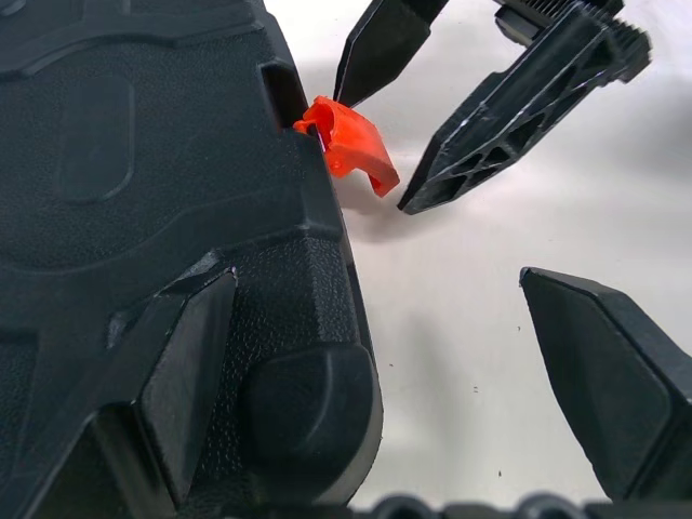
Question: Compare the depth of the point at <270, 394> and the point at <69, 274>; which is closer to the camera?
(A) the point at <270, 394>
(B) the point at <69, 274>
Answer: A

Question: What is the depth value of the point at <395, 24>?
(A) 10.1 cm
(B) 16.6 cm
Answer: B

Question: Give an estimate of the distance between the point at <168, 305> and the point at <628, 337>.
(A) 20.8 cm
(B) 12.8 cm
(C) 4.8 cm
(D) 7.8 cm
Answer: D

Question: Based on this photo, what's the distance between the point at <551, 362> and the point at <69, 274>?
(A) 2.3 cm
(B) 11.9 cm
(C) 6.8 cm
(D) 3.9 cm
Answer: B

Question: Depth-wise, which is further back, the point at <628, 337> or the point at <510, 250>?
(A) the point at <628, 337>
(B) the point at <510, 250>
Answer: B

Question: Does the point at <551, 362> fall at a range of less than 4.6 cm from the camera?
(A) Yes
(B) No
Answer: B

